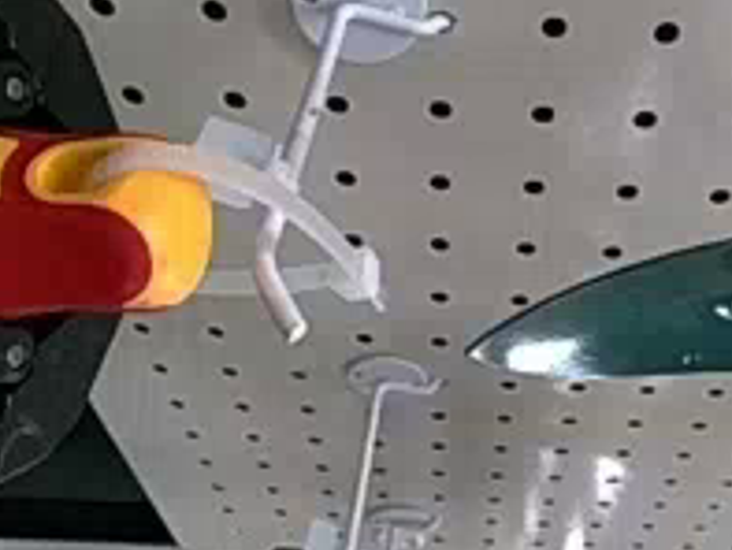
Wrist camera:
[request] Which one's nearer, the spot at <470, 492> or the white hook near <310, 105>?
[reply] The white hook near <310, 105>
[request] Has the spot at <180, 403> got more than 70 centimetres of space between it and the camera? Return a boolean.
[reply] False
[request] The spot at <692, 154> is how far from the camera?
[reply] 22.6 centimetres
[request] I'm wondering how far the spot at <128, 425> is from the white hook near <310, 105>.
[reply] 26.1 centimetres
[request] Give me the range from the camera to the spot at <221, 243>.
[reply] 28.3 centimetres
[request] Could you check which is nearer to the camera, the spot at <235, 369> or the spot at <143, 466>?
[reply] The spot at <235, 369>
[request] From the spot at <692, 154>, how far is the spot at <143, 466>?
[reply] 31.7 centimetres
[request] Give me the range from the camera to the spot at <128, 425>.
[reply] 39.7 centimetres
